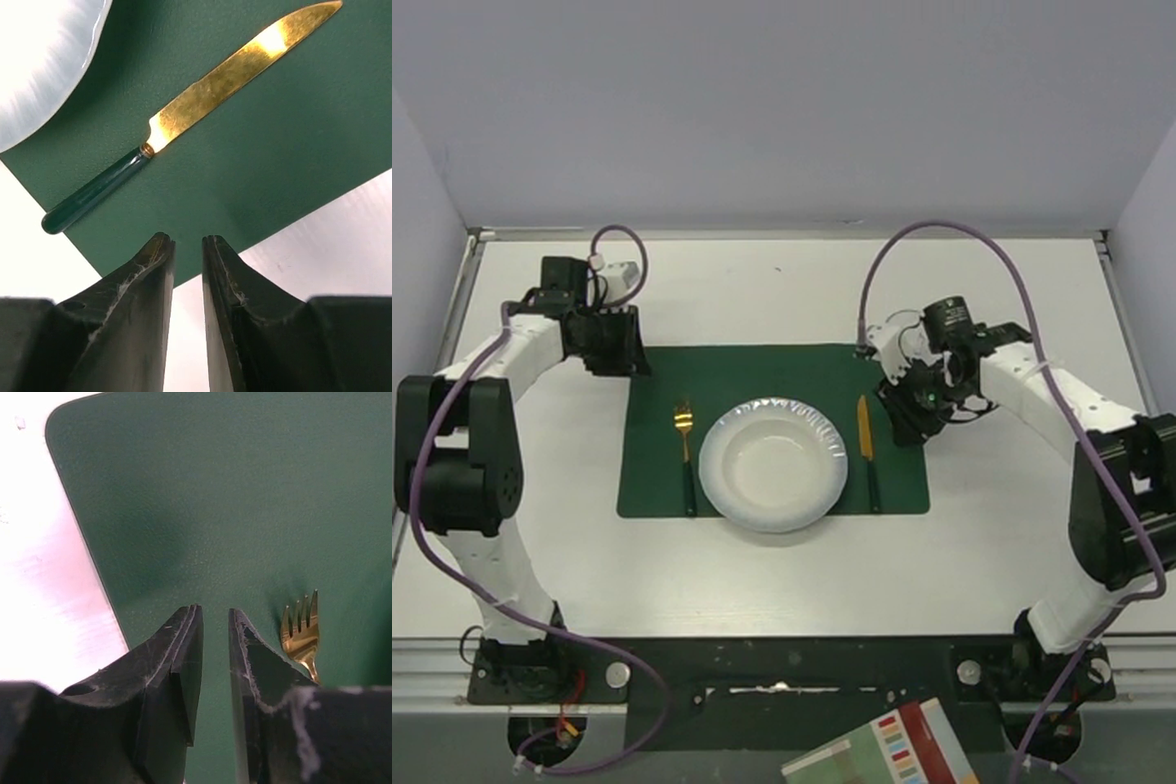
how far sideways is the gold fork at pixel (x=300, y=629) from the tool tip
Roughly is fine. Answer in a sentence.
The left-right offset of the gold fork at pixel (x=300, y=629) with respect to the end effector is 47 millimetres to the right.

I need the approach-axis distance from the fingertips to the gold fork at pixel (x=300, y=629). Roughly is fine. Answer in a sentence.
Moving straight along its axis, the tool tip reaches the level of the gold fork at pixel (x=300, y=629) after 35 millimetres.

